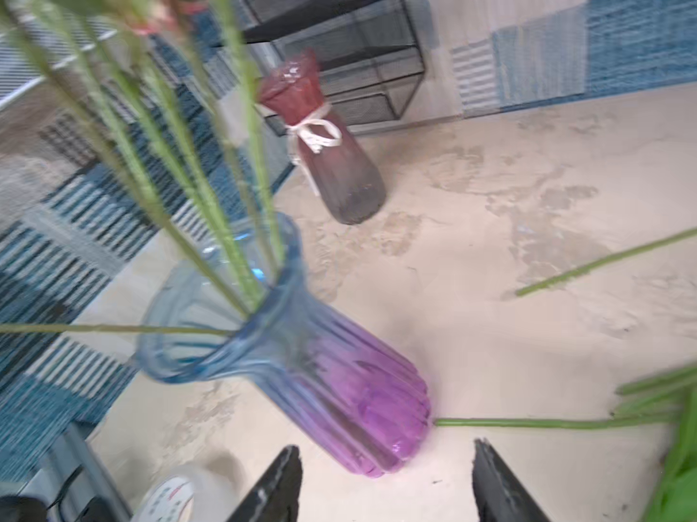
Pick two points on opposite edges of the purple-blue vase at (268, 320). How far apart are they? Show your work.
Physical size ≈ 21.6 cm
Opposite edges: (171, 274), (427, 395)
Size in pixels = √((427 - 171)² + (395 - 274)²) = 283 px
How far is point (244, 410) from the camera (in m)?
0.41
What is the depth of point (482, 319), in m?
0.34
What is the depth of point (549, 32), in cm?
46.1
